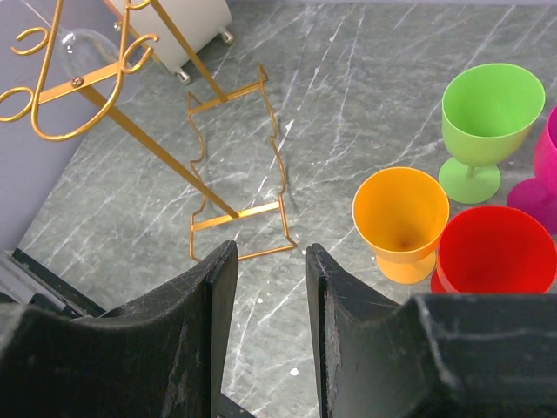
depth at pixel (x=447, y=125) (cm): 33
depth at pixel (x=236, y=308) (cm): 50
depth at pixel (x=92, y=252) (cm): 65
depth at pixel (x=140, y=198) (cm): 65
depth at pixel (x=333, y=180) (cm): 52
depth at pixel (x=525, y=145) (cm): 44
